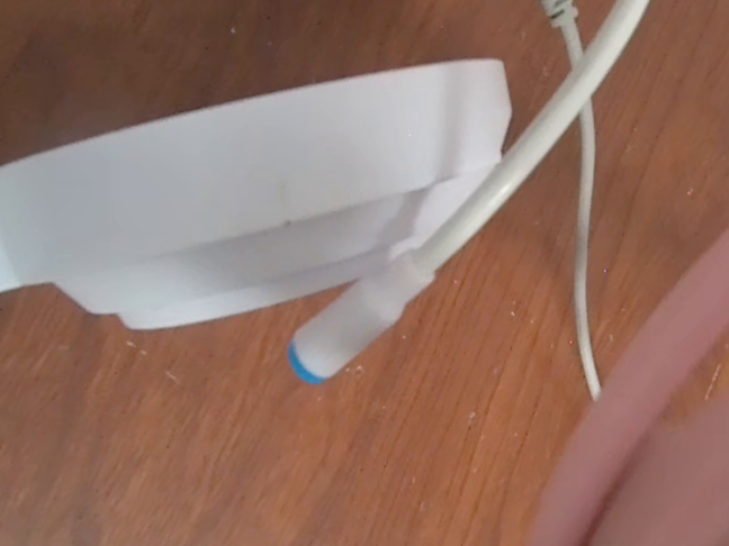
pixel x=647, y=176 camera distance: 26.7 cm
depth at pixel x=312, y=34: 21.9 cm
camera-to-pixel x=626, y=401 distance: 6.3 cm
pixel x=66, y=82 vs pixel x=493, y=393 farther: pixel x=493, y=393
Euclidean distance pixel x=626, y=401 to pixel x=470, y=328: 18.4 cm
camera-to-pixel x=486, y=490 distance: 25.4 cm
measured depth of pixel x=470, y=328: 24.6 cm
